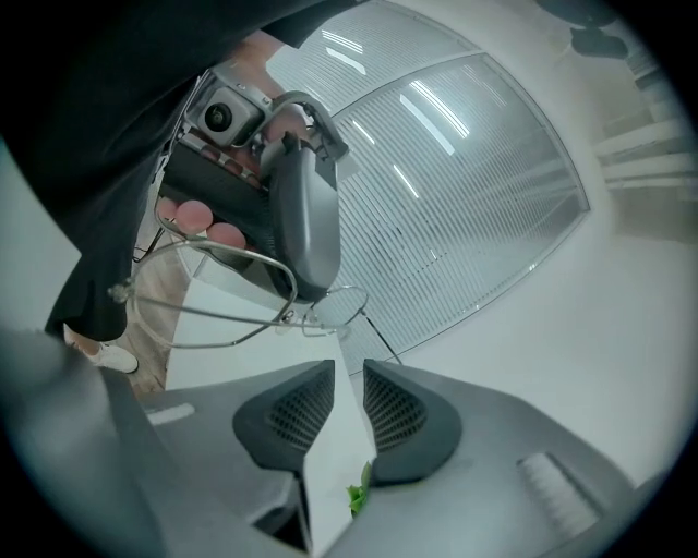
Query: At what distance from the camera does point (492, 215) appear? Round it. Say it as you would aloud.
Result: Fifty-five centimetres
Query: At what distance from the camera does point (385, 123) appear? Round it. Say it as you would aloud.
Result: Fifty-two centimetres
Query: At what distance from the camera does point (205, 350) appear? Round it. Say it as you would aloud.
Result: Twenty-five centimetres
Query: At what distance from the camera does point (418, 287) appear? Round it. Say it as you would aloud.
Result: Sixty-six centimetres
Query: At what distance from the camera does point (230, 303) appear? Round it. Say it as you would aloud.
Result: Thirty-seven centimetres
